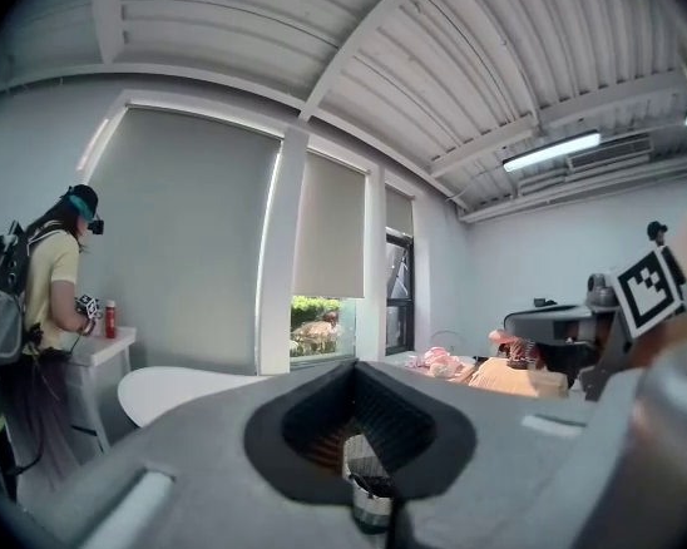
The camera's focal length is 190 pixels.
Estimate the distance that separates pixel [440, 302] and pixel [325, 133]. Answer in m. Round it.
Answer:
2.41 m.
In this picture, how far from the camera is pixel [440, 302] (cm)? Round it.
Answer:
232 cm.
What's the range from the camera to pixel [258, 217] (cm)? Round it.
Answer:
141 cm.
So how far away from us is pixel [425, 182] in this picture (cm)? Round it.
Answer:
246 cm.
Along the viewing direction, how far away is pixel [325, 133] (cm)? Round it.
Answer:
159 cm.
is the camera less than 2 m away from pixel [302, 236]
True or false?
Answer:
True.
